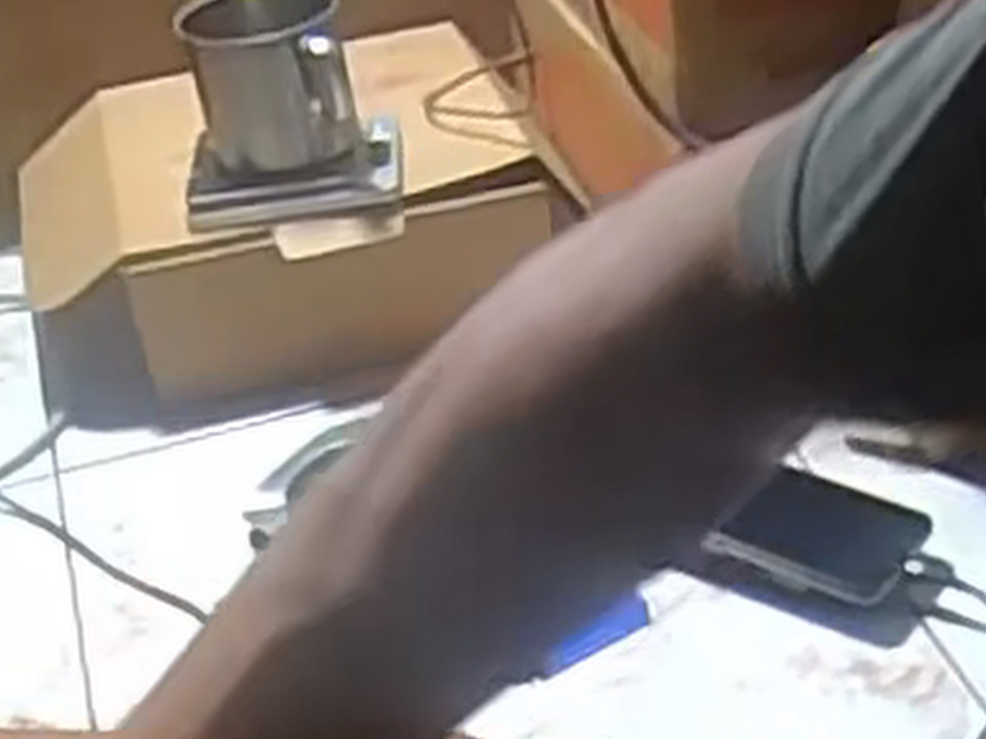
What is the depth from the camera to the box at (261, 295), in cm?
113.7
